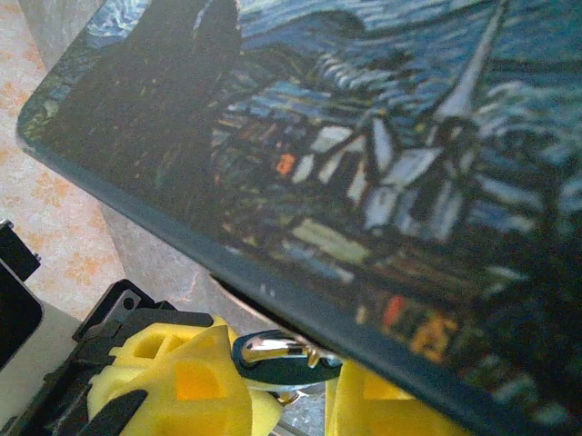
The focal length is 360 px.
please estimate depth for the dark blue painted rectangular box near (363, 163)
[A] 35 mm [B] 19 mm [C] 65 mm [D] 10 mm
C
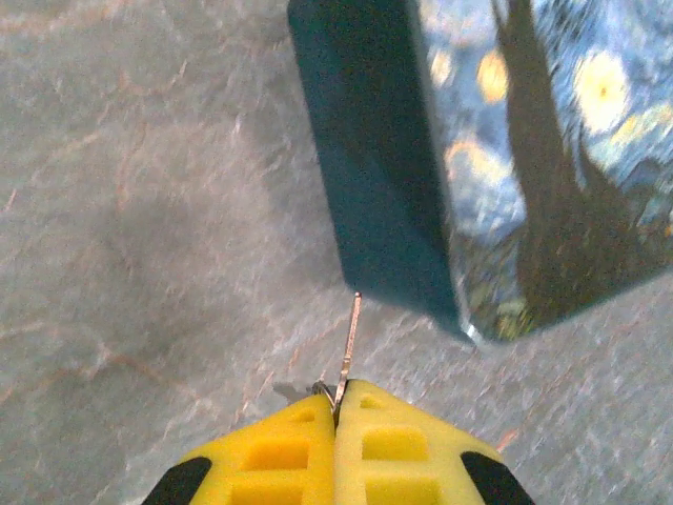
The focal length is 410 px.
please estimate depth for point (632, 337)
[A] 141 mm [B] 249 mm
B
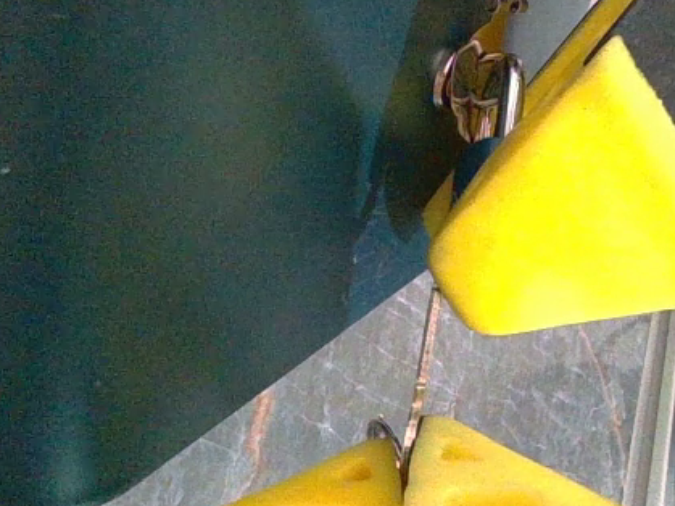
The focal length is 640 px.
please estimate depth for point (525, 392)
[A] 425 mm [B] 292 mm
B
